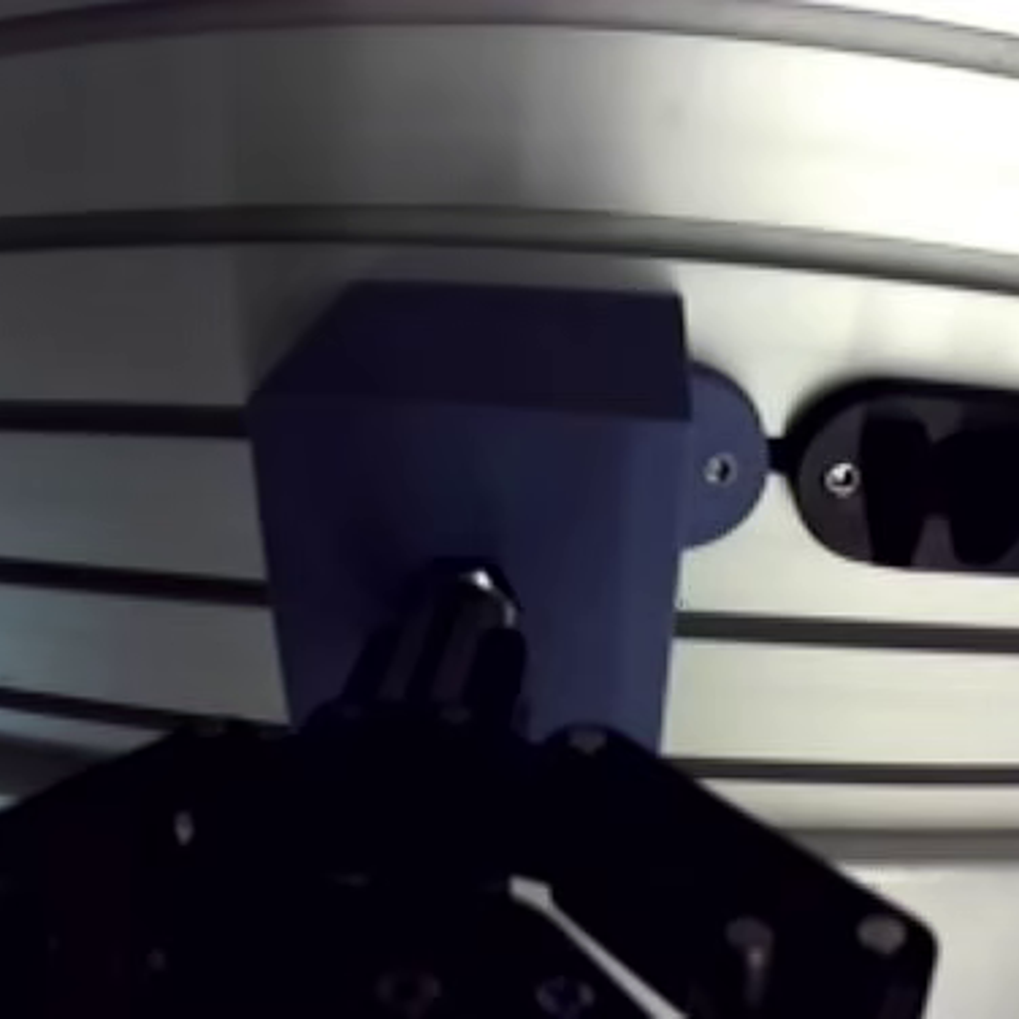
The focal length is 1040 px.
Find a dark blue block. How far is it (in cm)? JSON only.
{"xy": [470, 413], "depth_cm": 16.5}
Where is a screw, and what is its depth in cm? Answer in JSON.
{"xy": [844, 475], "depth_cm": 23.7}
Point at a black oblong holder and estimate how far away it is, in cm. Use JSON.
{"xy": [968, 478], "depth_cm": 21.5}
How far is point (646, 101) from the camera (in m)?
0.204
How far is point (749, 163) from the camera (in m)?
0.211
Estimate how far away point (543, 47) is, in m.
0.198
